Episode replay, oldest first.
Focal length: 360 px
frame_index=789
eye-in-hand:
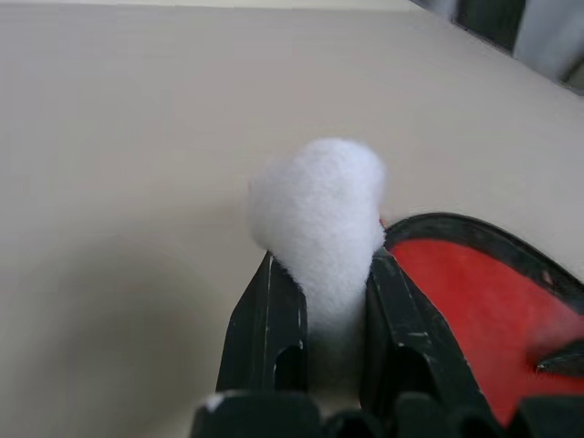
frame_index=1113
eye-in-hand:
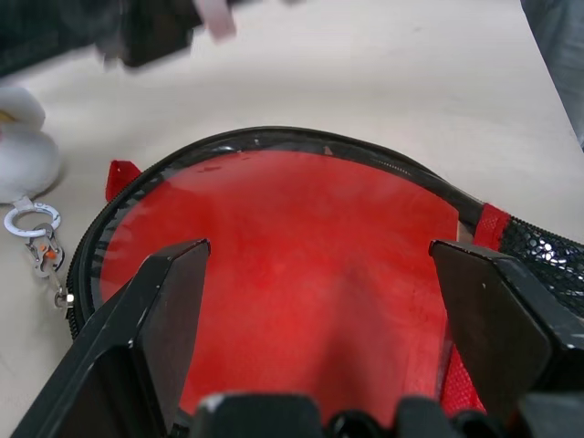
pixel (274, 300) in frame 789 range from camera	6.3 centimetres
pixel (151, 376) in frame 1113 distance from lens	6.2 centimetres
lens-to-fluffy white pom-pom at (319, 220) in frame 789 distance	6.8 centimetres
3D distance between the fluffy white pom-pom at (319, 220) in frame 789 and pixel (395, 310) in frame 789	2.1 centimetres
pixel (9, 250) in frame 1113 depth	17.5 centimetres
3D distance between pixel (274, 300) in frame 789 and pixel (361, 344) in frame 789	2.0 centimetres
